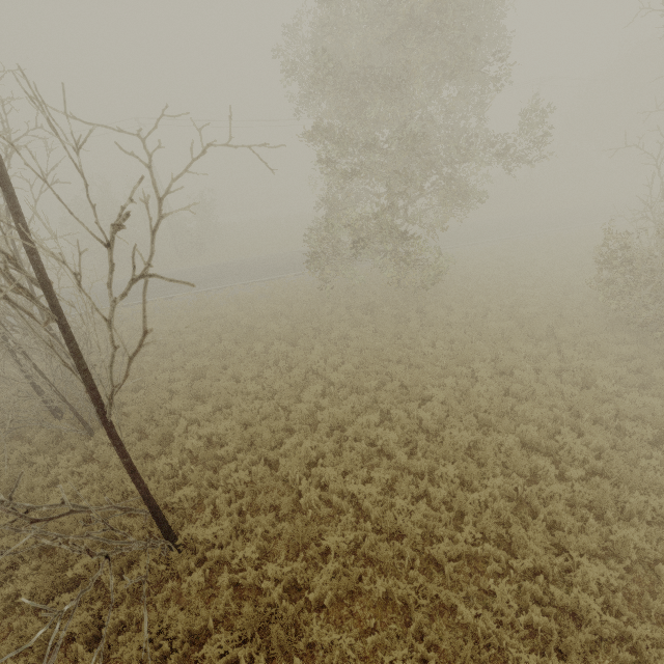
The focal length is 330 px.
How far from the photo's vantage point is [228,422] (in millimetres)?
9984

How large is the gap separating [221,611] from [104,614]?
7.40 ft

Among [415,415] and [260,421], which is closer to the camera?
[415,415]

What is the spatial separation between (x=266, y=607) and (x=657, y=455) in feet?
30.1

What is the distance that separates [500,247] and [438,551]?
22.9 meters

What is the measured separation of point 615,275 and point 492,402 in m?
6.77

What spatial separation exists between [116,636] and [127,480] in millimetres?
3578

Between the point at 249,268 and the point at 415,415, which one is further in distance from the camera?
the point at 249,268

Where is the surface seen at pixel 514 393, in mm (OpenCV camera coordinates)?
(5669, 1922, 10336)

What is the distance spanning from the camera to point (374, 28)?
12430 mm

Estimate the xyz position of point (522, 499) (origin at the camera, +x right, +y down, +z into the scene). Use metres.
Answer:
(4.25, 3.74, 7.42)

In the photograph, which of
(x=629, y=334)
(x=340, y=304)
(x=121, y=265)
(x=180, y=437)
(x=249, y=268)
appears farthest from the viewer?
(x=121, y=265)

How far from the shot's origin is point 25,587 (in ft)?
20.8

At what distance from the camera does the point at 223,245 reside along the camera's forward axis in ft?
113

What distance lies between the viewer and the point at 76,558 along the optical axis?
23.3 feet

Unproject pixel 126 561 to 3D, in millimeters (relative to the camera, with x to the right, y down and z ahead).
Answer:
(-4366, 4872, 7039)

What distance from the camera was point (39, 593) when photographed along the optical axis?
20.9 feet

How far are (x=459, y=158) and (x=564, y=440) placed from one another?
11395mm

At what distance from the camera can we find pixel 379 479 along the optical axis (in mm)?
8234

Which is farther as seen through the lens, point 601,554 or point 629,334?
point 629,334

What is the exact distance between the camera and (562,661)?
16.0 ft

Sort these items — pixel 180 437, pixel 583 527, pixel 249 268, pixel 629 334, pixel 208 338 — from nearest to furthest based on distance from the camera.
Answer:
pixel 583 527 < pixel 180 437 < pixel 629 334 < pixel 208 338 < pixel 249 268

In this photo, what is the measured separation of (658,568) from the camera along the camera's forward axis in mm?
5910
